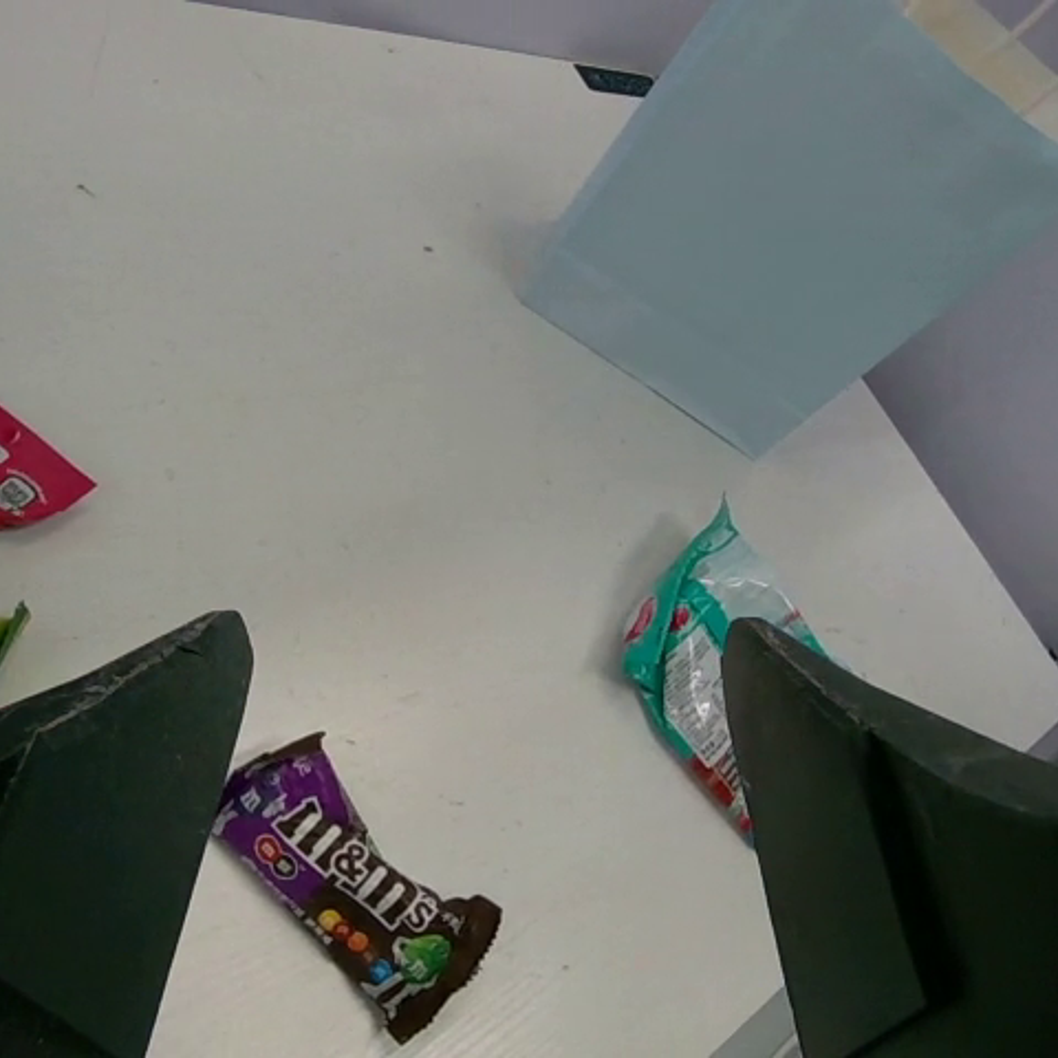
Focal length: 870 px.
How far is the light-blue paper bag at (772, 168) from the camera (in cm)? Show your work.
True size ≈ 21.0 cm
Opposite edges: (657, 86), (955, 298)
Size in pixels = √((955 - 657)² + (298 - 86)²) = 366 px
Depth = focal length · true size / size in pixels = 870 · 21.0 / 366 = 49.9 cm
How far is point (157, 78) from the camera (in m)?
0.527
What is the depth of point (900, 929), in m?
0.080
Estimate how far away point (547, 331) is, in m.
0.589
